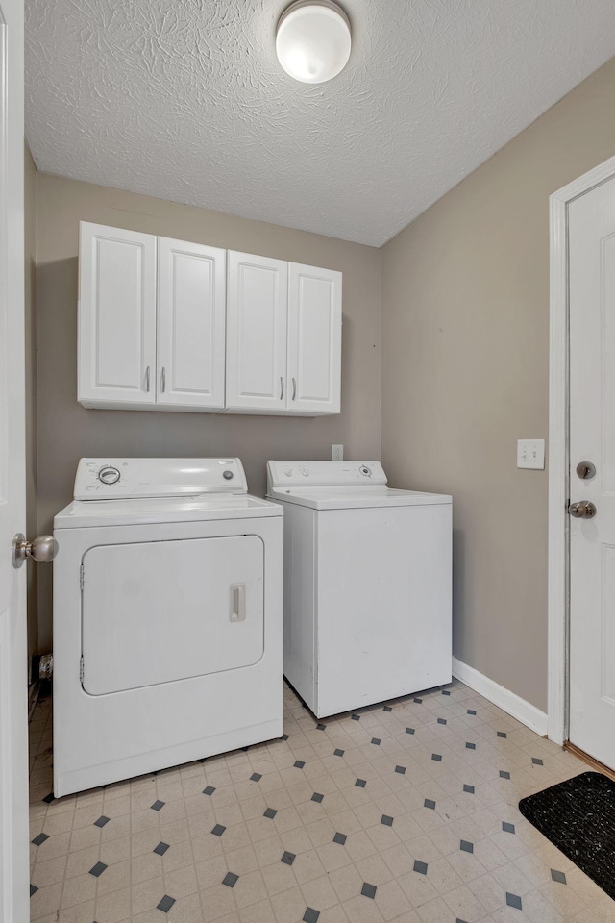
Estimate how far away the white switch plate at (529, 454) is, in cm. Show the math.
Endpoints: (530, 439), (530, 470)
Physical size ≈ 12.5 cm
Size in pixels = 470 − 439 = 31 px
Focal length ≈ 460 px
Depth = focal length × physical size ÷ size in pixels = 460 × 12.5 ÷ 31 = 185.5 cm
